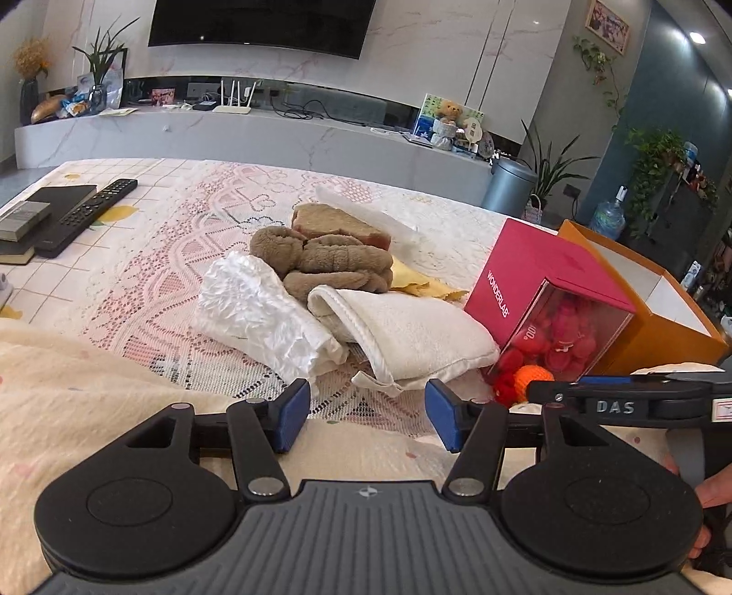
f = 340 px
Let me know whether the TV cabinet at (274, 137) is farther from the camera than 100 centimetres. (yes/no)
yes
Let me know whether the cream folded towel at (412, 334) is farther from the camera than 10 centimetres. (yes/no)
yes
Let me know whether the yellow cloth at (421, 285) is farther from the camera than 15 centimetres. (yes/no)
yes
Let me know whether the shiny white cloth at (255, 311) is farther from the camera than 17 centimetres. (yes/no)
yes
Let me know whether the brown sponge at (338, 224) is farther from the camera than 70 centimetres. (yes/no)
no
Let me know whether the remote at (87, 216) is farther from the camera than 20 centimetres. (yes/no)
yes
